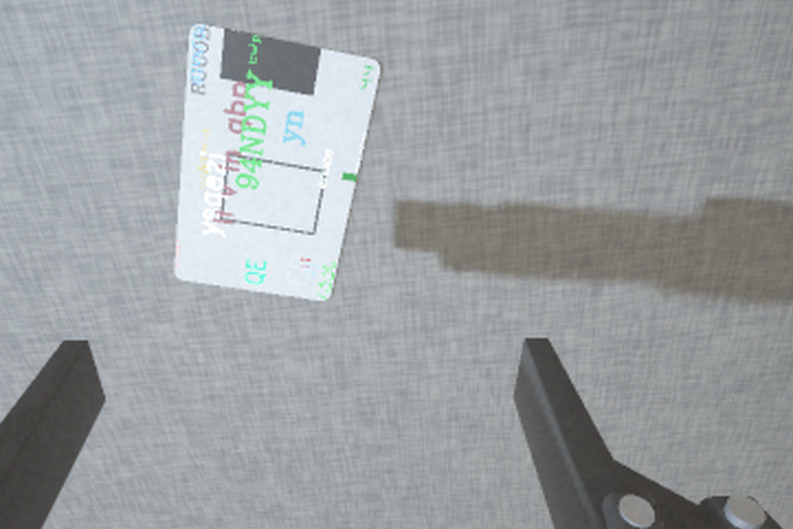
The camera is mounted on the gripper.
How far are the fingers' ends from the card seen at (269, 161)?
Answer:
0.079 metres.
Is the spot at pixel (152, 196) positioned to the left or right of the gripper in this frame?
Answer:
Left.
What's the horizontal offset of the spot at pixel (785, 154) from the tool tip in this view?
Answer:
0.147 metres right.
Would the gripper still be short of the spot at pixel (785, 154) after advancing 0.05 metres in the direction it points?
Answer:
Yes.
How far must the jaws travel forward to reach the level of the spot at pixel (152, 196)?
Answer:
0.076 metres.
